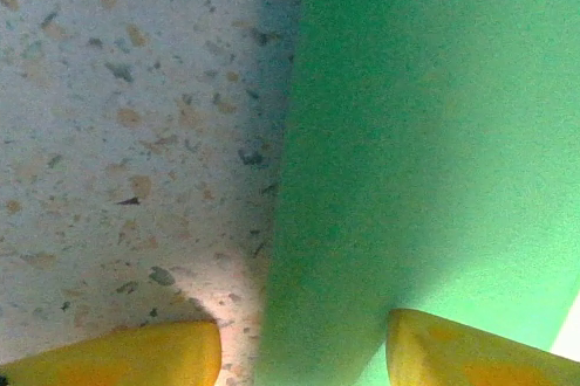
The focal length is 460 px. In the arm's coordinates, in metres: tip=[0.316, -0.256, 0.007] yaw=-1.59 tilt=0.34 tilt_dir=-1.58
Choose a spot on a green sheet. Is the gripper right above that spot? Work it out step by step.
Green sheet: at (476, 118)
Where the gripper would land: (292, 329)
Offset right in the image ≈ 0.034 m
Offset up in the image ≈ 0.043 m
Image right, in the arm's axes = (cos(yaw), sin(yaw)) = (cos(-1.59), sin(-1.59)) = (-0.019, -1.000)
Image up, in the arm's axes = (-sin(yaw), cos(yaw)) = (1.000, -0.019)
Move = offset right * image right + offset up * image up = 0.034 * (-0.019, -1.000) + 0.043 * (1.000, -0.019) = (0.042, -0.035) m
Target = tip + move = (0.316, -0.256) + (0.042, -0.035) = (0.358, -0.291) m
Distance to move = sqrt(0.042^2 + (-0.035)^2) = 0.055 m
Lined up (within 0.02 m)? 0.055 >= 0.02, so no
